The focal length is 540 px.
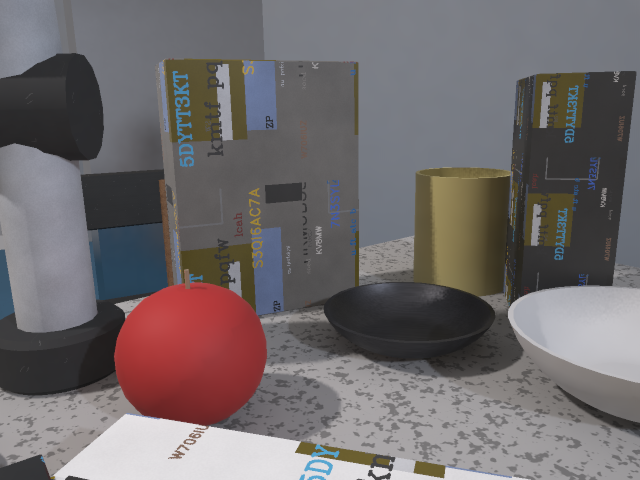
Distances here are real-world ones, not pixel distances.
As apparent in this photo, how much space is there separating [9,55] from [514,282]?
373 mm

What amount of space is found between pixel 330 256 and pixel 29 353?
23.5 centimetres

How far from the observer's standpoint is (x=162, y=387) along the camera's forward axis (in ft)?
0.839

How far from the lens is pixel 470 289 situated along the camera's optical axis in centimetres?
47.8

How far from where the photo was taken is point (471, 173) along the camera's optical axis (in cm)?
53.4

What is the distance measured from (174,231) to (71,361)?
13.7 centimetres

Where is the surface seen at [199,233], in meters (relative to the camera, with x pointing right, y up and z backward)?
(-0.092, 0.005, -0.410)

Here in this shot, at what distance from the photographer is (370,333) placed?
1.298 ft

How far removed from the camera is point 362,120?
3532mm

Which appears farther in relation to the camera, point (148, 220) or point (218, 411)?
point (148, 220)

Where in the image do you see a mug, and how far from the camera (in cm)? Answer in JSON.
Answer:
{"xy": [461, 228], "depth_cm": 46.6}

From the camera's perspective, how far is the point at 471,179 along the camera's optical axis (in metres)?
0.455

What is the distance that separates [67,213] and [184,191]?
9.3cm

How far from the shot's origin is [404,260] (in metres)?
0.598

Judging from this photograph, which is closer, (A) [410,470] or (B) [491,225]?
(A) [410,470]

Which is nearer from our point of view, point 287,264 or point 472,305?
point 472,305

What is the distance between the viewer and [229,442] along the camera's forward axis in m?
0.212

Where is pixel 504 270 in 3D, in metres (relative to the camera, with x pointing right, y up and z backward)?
(0.166, -0.027, -0.486)
